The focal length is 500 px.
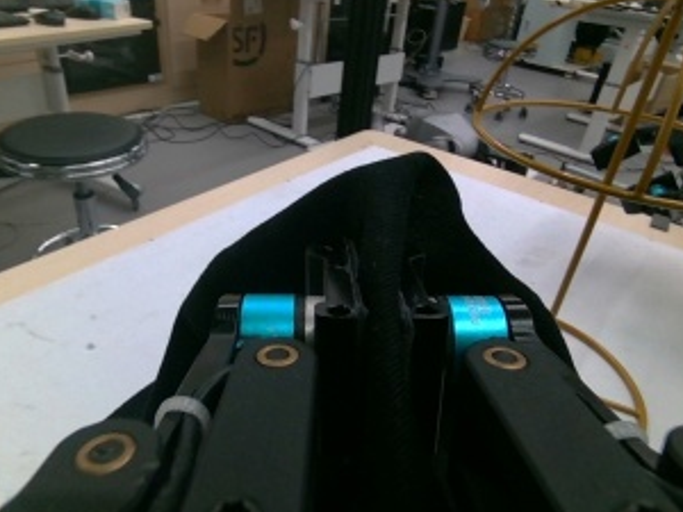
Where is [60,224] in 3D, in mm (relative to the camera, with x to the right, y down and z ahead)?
(-962, -109, 1628)

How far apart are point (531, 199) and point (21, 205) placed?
175.2 cm

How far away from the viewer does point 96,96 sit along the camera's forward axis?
2.453 metres

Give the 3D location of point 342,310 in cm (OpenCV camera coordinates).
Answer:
(0.0, 0.9, 8.5)

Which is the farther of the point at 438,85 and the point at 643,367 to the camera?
the point at 438,85

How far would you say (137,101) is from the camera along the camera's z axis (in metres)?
2.623

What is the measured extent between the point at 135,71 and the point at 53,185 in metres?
1.015

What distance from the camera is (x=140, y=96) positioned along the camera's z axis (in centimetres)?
262.6

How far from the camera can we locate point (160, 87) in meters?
2.700

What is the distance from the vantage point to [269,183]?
0.616m

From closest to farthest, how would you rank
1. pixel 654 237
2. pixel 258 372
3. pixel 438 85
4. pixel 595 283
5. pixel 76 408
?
1. pixel 258 372
2. pixel 76 408
3. pixel 595 283
4. pixel 654 237
5. pixel 438 85

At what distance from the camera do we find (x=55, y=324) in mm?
362

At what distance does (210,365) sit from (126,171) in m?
2.141

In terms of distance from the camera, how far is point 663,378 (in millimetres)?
391

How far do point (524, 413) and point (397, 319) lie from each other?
0.096 feet

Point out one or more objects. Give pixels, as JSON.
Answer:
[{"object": "dark fabric", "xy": [399, 244]}]

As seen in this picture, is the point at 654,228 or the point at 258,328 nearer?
the point at 258,328

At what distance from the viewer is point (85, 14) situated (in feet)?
4.814
